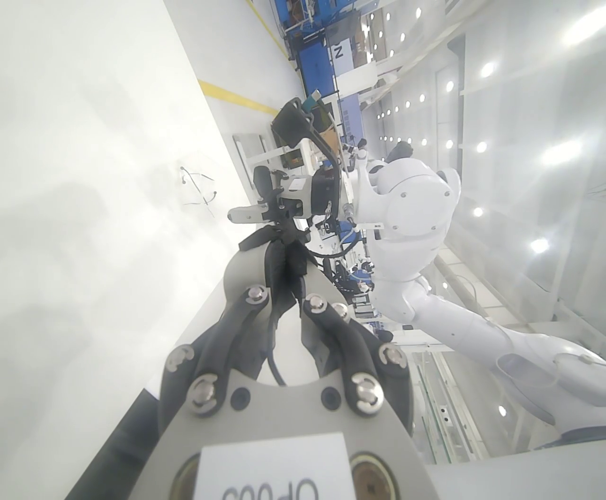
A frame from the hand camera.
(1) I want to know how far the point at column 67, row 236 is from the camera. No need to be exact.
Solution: roughly 20 centimetres
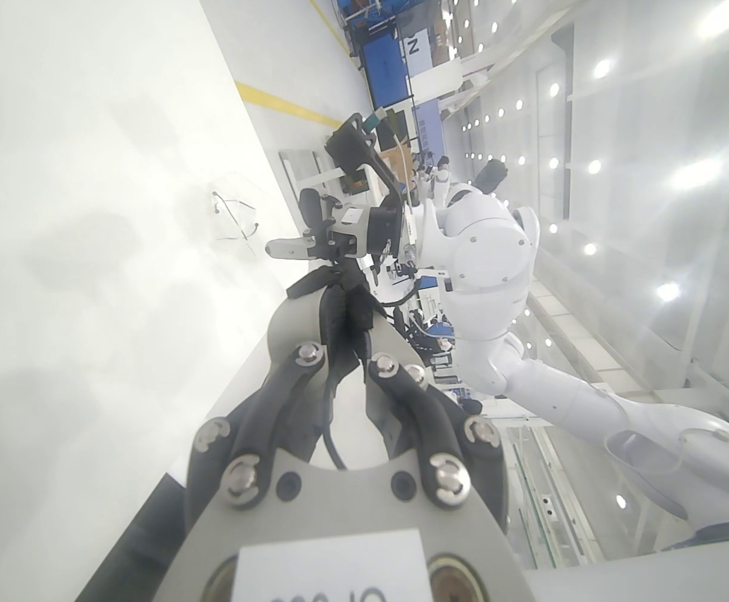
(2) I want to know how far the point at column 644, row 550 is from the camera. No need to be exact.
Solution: roughly 496 centimetres
